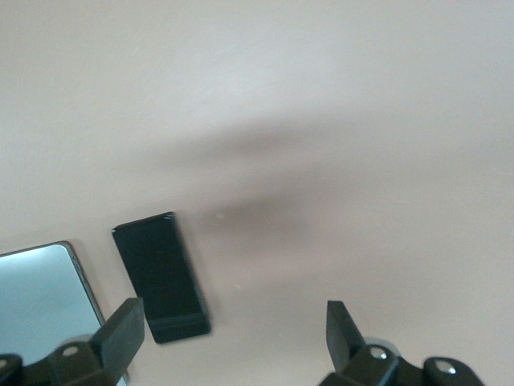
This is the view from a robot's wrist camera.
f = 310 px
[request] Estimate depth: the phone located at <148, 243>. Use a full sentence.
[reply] The camera sees the phone located at <148, 243> at a depth of 350 millimeters.
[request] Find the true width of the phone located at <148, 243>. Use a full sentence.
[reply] For the phone located at <148, 243>, the width is 74 millimeters.
